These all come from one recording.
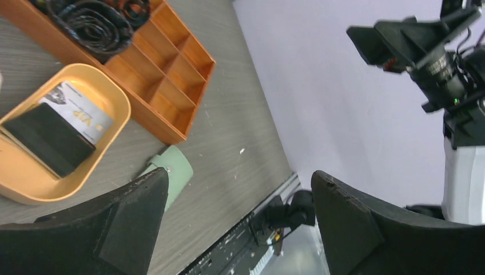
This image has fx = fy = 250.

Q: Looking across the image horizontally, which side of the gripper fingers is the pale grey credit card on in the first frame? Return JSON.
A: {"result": "left"}
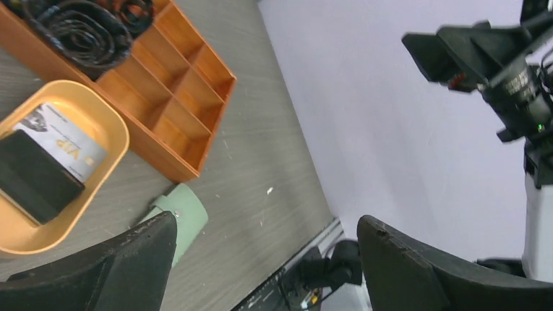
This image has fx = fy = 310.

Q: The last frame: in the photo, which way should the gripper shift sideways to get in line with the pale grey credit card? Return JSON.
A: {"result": "left"}
